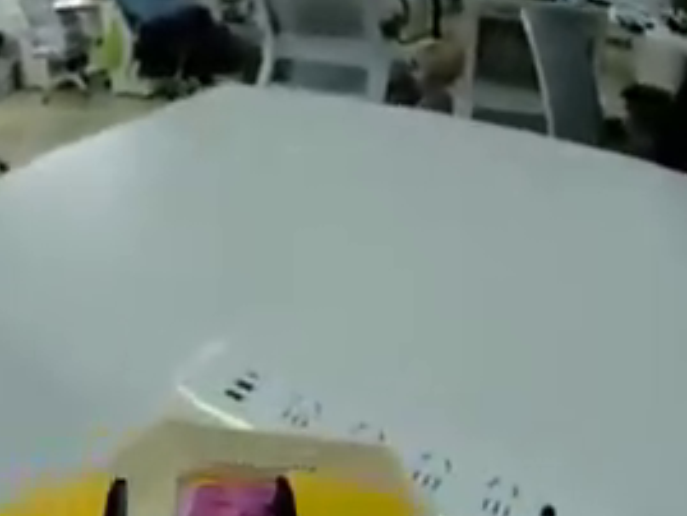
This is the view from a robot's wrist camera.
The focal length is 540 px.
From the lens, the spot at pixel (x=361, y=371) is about 34.4cm away.
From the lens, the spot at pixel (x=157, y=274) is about 42.7cm away.
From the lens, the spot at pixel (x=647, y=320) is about 39.2cm away.
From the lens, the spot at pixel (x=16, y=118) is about 328.2cm away.
